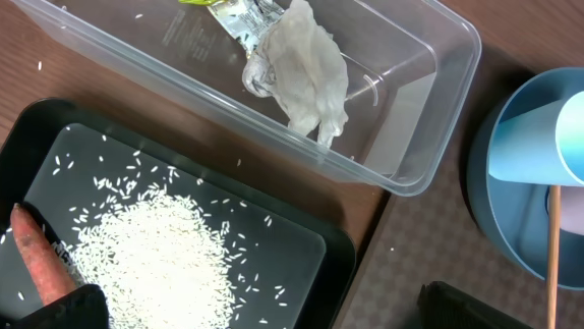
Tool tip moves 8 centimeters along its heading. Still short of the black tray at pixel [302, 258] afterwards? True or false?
true

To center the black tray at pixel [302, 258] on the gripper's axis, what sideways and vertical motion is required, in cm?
right: 3.8 centimeters / down: 11.9 centimeters

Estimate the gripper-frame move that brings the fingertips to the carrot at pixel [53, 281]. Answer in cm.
left: 15.3 centimeters / down: 9.9 centimeters / forward: 11.4 centimeters

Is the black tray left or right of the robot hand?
right

